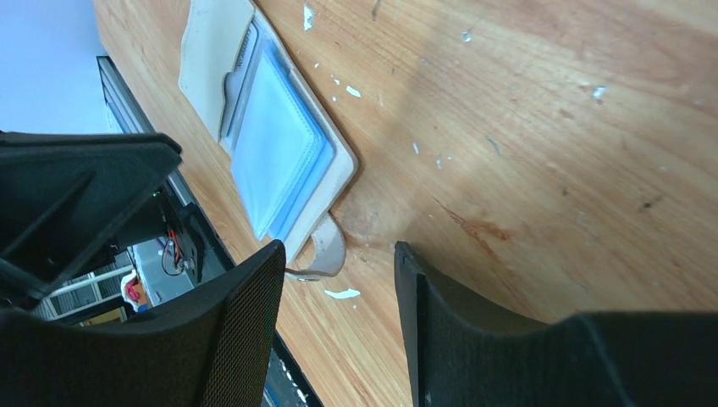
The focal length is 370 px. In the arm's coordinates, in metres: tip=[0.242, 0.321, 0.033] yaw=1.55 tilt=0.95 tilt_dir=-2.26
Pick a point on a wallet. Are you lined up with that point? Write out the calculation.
Wallet: at (262, 114)
Where the gripper would land, going straight down: (376, 234)
Error right in the picture: about -0.066 m
Error up in the picture: about 0.048 m
Picture right, in the arm's axes = (cos(yaw), sin(yaw)) = (cos(1.55), sin(1.55)) = (0.021, 1.000)
Picture up, in the arm's axes = (-sin(yaw), cos(yaw)) = (-1.000, 0.021)
Move = error right * picture right + error up * picture up = -0.066 * (0.021, 1.000) + 0.048 * (-1.000, 0.021) = (-0.049, -0.065) m
Target = tip + move = (0.242, 0.321) + (-0.049, -0.065) = (0.193, 0.256) m
Length of the move = sqrt((-0.049)^2 + (-0.065)^2) = 0.081 m
Lined up (within 0.02 m)? 0.081 >= 0.02, so no
